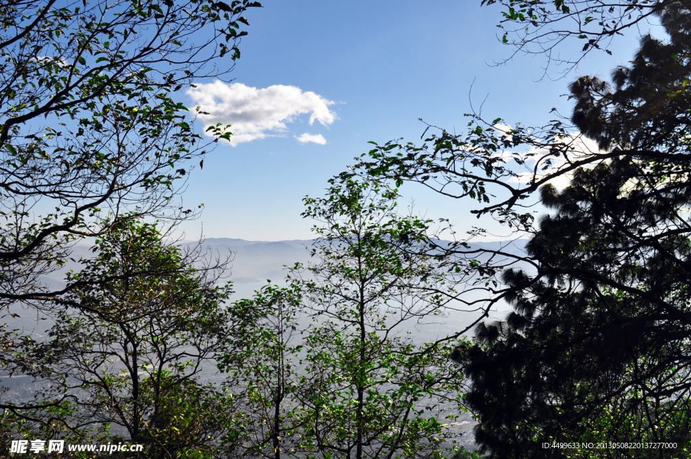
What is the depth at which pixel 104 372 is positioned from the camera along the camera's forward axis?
36.5 ft

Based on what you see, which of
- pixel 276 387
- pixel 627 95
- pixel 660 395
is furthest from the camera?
pixel 276 387

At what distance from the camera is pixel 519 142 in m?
5.52

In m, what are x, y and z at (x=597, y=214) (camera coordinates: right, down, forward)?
(4.20, -0.25, 6.28)

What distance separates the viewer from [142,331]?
12.8 meters

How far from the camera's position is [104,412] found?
39.5 ft

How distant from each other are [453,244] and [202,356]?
28.0ft

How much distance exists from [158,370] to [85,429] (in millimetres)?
2173

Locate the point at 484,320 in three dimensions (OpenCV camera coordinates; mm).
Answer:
(2964, 1954, 8055)

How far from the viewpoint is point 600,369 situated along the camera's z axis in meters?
5.89

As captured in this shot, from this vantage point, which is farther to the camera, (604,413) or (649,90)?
(604,413)

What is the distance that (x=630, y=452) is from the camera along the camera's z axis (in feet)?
20.8

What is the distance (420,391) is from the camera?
8.30m

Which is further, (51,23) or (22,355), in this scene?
(22,355)

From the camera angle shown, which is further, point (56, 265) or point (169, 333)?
point (169, 333)

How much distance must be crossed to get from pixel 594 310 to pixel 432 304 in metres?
3.09

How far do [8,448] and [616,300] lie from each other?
44.8ft

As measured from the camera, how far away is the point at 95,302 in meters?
6.92

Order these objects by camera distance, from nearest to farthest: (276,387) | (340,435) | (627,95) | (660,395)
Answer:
1. (660,395)
2. (627,95)
3. (340,435)
4. (276,387)

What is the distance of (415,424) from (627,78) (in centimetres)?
873

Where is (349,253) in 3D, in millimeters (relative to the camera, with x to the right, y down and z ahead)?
(135, 735, 11570)

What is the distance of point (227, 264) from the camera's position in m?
10.1

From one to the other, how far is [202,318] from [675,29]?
40.7 ft
